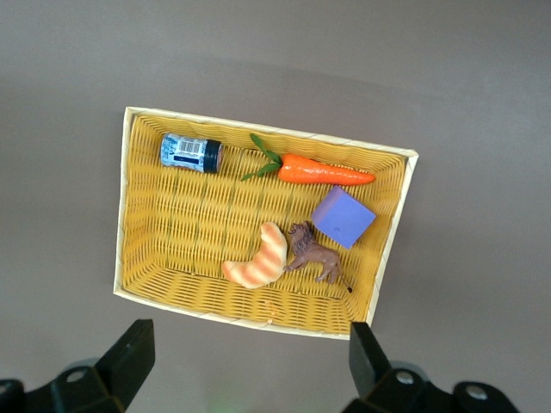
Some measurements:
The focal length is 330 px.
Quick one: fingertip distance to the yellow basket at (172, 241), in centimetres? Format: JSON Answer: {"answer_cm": 40.9}
